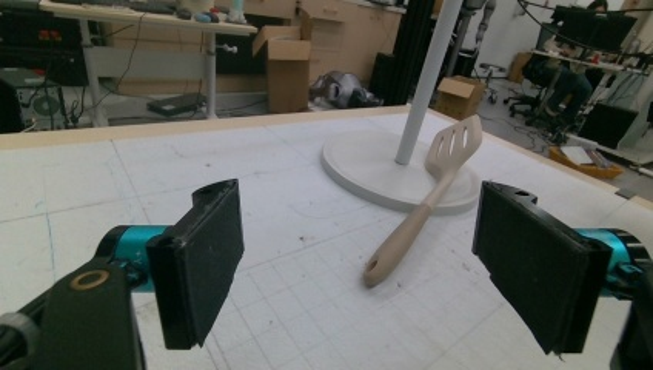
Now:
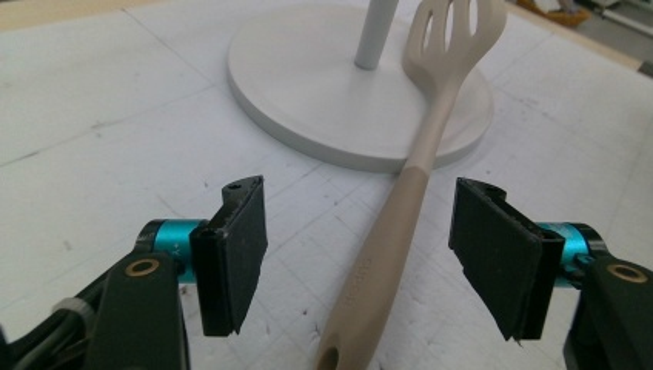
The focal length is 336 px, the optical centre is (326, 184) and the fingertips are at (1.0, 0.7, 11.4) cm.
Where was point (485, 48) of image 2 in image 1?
[470, 153]
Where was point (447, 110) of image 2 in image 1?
[447, 183]
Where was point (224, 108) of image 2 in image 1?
[318, 174]
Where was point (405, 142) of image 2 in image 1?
[421, 198]
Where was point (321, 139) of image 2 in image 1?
[372, 189]
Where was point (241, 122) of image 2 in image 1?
[327, 181]
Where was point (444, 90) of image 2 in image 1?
[446, 174]
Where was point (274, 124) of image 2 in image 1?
[347, 181]
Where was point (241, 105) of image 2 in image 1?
[328, 173]
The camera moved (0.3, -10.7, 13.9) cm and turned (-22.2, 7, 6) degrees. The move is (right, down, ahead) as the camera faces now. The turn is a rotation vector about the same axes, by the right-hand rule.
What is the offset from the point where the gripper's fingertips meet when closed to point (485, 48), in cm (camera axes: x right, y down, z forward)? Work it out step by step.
In image 1: (470, 153)
Lens distortion: small
Without the rotation = (470, 153) rotated by (22.2, -7, -6) degrees = (427, -1)
Parallax in x = 427 - 485 = -58 px
Pixels from centre = 427 - 326 = 101 px
Depth = (focal length * move right - pixels from centre * move ahead) / parallax = (336 * 0.3 - 101 * 13.9) / (-58) = (100.8 - 1403.9) / (-58) = -1303.1 / (-58) = 22.5 cm
Right of the camera ~ 10.7 cm
Down from the camera ~ -9.2 cm
Offset = (right, down, depth) - fingertips = (10.7, -9.2, 22.5) - (1.0, 0.7, 11.4) = (9.7, -9.9, 11.1) cm
Between the fingers? no
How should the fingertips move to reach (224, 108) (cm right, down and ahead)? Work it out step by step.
In image 1: (318, 174)
Lens distortion: small
Without the rotation = (318, 174) rotated by (22.2, -7, -6) degrees = (265, 38)
Parallax in y = 38 - 108 = -70 px
Pixels from centre = 38 - 184 = -146 px
Depth = (focal length * move down - pixels from centre * move ahead) / parallax = (336 * (-10.7) - (-146) * 13.9) / (-70) = (-3595.2 - (-2029.4)) / (-70) = -1565.8 / (-70) = 22.4 cm
Right of the camera = (x - centre x) * depth / focal length = (224 - 326) * 22.4 / 336 = -6.8 cm
Down from the camera = (y - centre y) * depth / focal length = (108 - 184) * 22.4 / 336 = -5.1 cm
Offset = (right, down, depth) - fingertips = (-6.8, -5.1, 22.4) - (1.0, 0.7, 11.4) = (-7.8, -5.8, 11.0) cm
Between the fingers? no
